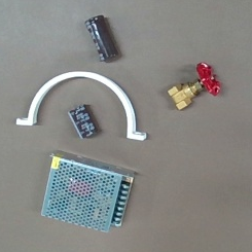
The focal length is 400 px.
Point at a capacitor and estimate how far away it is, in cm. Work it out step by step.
Location: (83, 120)
Edge pixels: (76, 106), (90, 137)
Span in the image = sqrt((90 - 76)^2 + (137 - 106)^2) = 34 px
Physical span ≈ 5.1 cm
Depth = focal length * physical span / span in the image = 400 * 5.1 / 34 = 60.0 cm
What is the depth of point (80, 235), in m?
0.668
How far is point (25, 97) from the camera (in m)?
0.624
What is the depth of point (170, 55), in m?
0.602
